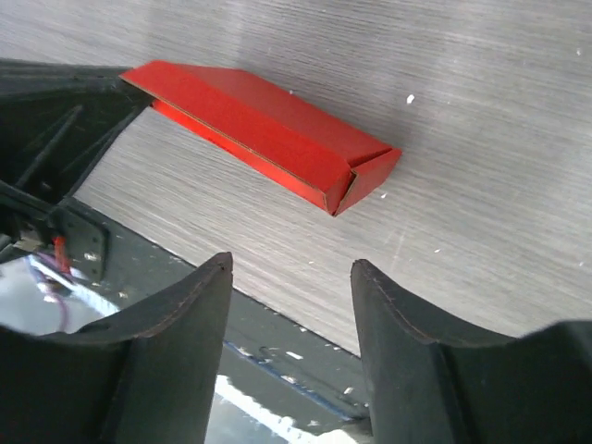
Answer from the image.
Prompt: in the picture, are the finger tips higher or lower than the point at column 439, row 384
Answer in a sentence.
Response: The finger tips are higher in the picture.

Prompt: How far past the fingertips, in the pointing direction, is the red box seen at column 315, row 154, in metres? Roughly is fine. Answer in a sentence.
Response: The fingertips would draw level with the red box seen at column 315, row 154 after a forward move of 0.04 metres.

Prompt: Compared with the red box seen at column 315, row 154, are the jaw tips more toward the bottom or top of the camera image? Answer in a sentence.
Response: The jaw tips are closer to the bottom edge than the red box seen at column 315, row 154.

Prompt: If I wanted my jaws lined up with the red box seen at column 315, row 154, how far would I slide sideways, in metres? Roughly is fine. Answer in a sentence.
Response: The sideways correction needed to align the end effector with the red box seen at column 315, row 154 is 0.01 metres right.

